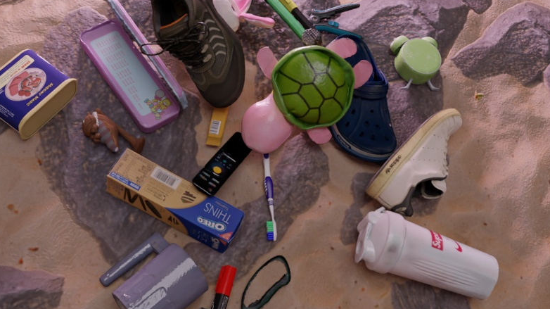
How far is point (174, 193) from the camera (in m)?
0.94
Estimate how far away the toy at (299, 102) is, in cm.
103.7
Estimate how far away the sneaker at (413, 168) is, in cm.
108.2
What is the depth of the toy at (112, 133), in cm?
100.1
